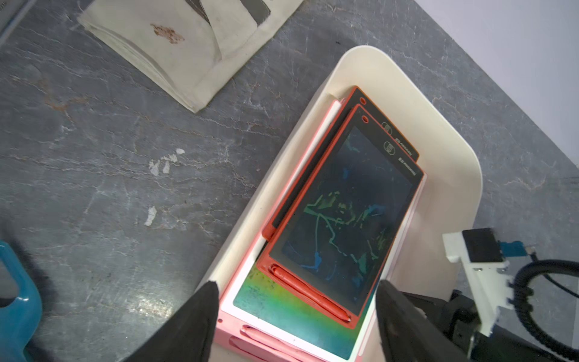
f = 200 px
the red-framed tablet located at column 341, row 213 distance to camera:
8.7 inches
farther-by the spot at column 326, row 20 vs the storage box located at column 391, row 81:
2.5 inches
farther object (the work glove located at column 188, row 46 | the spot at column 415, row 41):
the spot at column 415, row 41
